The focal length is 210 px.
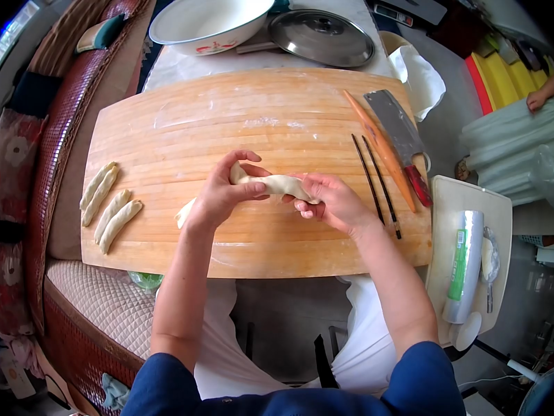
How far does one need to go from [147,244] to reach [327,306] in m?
0.758

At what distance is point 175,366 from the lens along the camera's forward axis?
21.0cm

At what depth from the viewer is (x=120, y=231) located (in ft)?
1.385

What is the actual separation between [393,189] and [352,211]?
7.31 inches

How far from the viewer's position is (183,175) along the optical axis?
0.429 meters

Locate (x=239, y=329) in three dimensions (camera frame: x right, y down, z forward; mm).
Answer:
(-158, 513, 787)

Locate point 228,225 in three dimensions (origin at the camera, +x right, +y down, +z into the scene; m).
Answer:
(-0.097, 0.034, 0.417)

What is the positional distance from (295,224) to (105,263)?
505 millimetres

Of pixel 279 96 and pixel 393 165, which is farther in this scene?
pixel 279 96

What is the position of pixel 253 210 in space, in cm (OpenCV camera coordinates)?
(-4.5, 0.6, 41.8)

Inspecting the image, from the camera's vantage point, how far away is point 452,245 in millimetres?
438

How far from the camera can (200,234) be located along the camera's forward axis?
1.003ft

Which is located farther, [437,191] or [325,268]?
[437,191]

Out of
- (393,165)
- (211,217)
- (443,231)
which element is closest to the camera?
(211,217)

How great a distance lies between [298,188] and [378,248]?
158 mm

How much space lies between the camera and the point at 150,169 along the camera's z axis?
1.442 feet

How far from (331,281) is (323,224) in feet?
1.725

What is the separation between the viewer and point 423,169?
0.418m

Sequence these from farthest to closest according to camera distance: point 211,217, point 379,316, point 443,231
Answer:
point 443,231 > point 379,316 > point 211,217

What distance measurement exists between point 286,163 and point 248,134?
10.5cm

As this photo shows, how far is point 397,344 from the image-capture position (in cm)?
27.4

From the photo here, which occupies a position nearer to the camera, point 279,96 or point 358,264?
point 358,264

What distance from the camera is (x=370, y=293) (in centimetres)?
40.5
